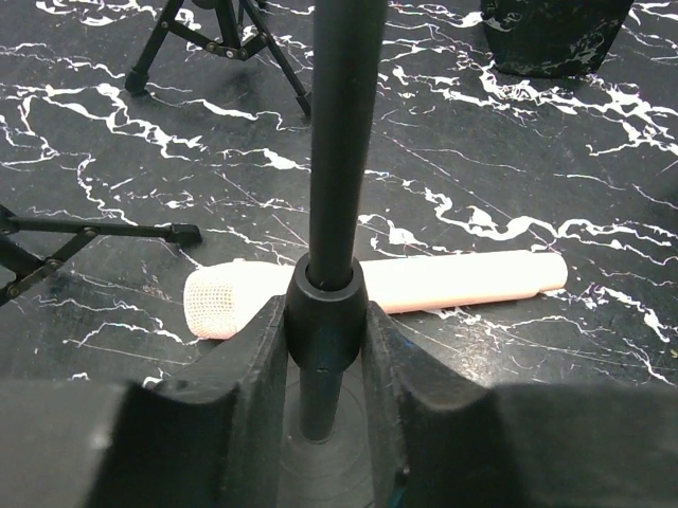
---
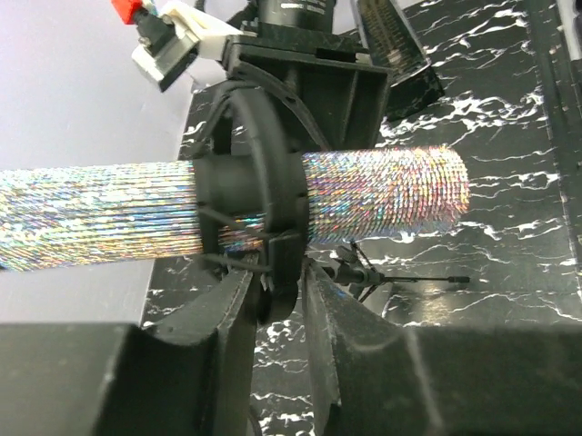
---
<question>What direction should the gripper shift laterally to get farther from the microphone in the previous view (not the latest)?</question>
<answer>Right</answer>
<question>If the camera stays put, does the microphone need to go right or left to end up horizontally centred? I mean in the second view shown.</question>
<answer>Right</answer>
